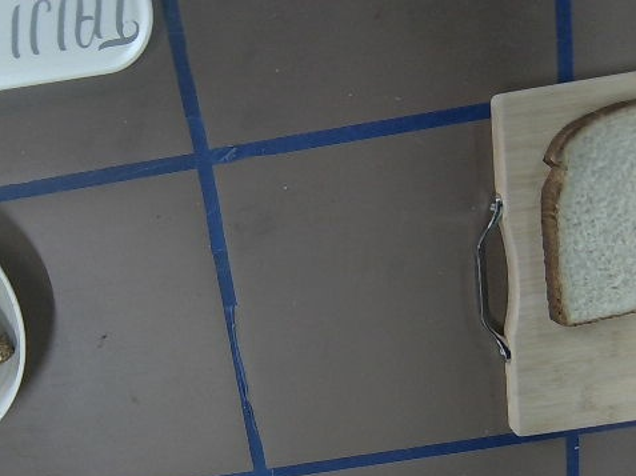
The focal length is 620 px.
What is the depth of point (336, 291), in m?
0.43
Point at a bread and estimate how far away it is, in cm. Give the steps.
Pixel: (620, 203)
Opposite edges: (622, 103), (622, 314)
Size in pixels = 314 - 103 = 211 px
Physical size ≈ 13.3 cm
Distance = focal length · physical size / size in pixels = 620 · 13.3 / 211 = 39.1 cm
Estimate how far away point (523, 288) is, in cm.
41.8
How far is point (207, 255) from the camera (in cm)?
42.4
